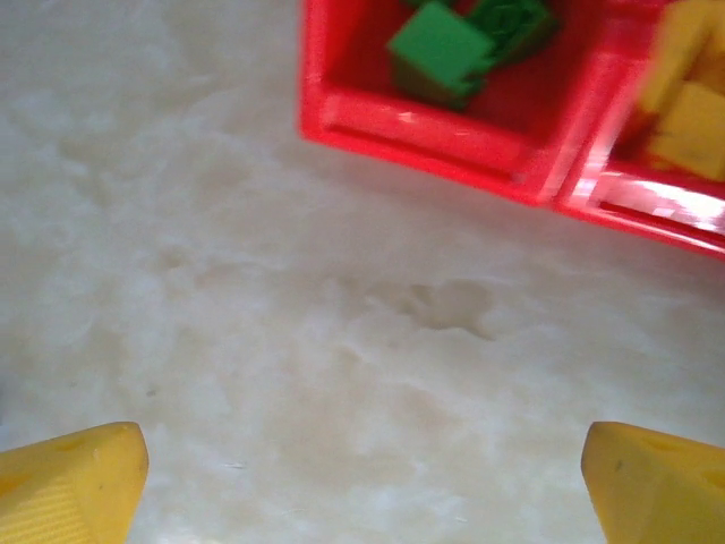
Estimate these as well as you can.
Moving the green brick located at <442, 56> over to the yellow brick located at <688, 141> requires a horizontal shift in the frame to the right.
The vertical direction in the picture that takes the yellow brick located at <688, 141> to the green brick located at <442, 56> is up.
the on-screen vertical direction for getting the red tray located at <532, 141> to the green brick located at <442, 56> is up
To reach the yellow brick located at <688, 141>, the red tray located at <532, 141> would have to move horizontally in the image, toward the right.
